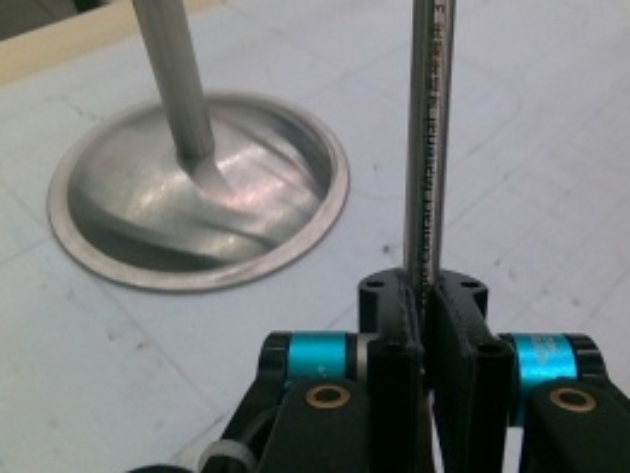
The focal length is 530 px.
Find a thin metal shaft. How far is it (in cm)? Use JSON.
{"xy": [177, 61], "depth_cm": 21.5}
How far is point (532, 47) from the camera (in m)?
0.371
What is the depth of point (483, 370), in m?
0.077
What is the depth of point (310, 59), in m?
0.346
